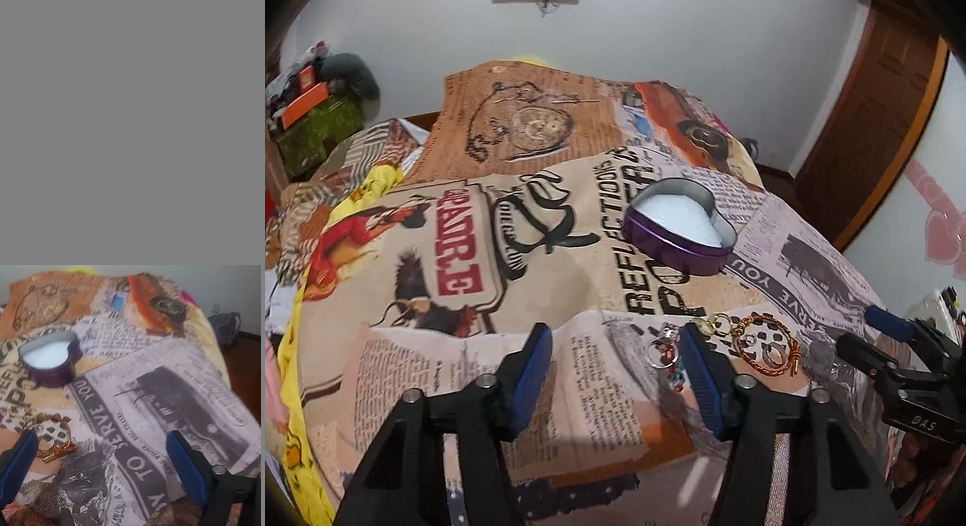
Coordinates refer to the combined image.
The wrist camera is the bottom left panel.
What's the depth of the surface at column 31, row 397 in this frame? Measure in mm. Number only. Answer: 218
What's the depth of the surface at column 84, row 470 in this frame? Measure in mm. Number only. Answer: 143
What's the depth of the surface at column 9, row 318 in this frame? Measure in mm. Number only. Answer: 510
